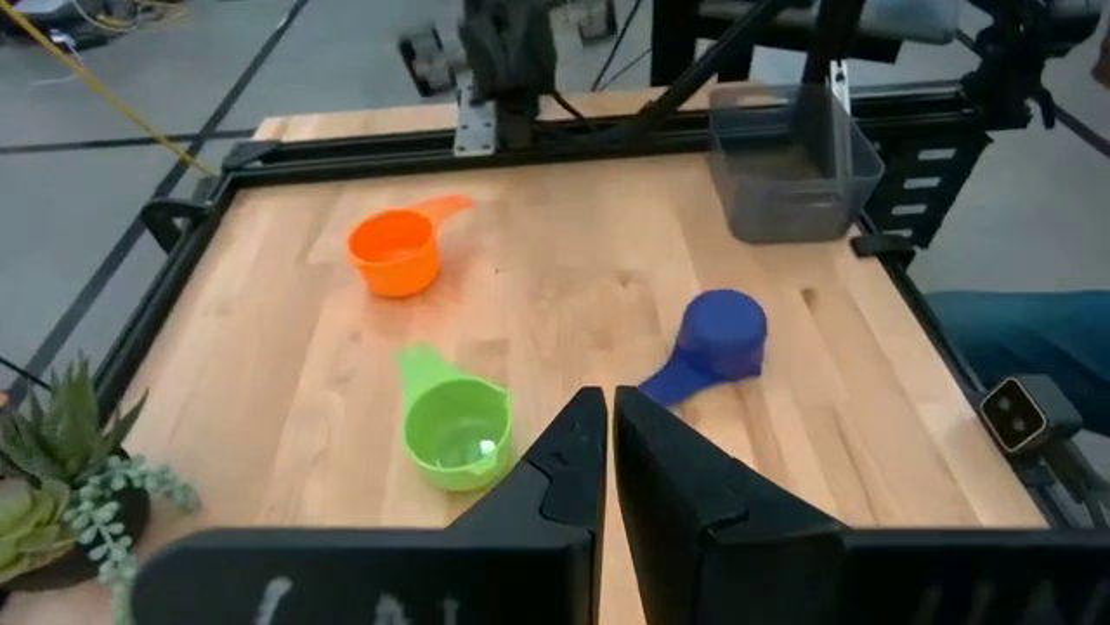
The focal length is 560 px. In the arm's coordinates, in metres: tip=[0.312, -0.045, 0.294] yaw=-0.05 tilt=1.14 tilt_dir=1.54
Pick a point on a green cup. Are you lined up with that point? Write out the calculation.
Green cup: at (455, 431)
Where the gripper would land, going straight down: below the picture
Gap right in the picture ≈ -0.110 m
Gap up in the picture ≈ 0.195 m
Picture right, in the arm's axes = (cos(yaw), sin(yaw)) = (cos(-0.05), sin(-0.05)) = (0.999, -0.050)
Picture up, in the arm's axes = (-sin(yaw), cos(yaw)) = (0.050, 0.999)
Move = gap right × picture right + gap up × picture up = -0.110 × (0.999, -0.050) + 0.195 × (0.050, 0.999) = (-0.100, 0.200) m
Goal = tip + move = (0.312, -0.045) + (-0.100, 0.200) = (0.212, 0.155) m
Length of the move = √((-0.100)² + 0.200²) = 0.224 m
Lined up (within 0.02 m)? 0.224 ≥ 0.02, so no
